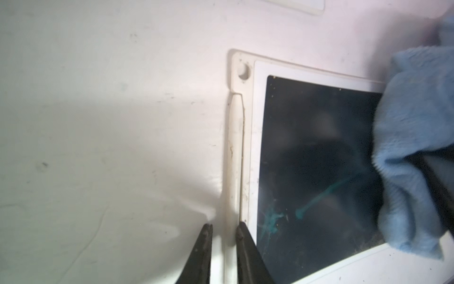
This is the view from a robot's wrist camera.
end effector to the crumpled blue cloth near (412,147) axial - 3.7 centimeters
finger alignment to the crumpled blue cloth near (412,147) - right by 13.6 centimeters; up by 3.2 centimeters
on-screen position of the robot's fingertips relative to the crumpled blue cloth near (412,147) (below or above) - below
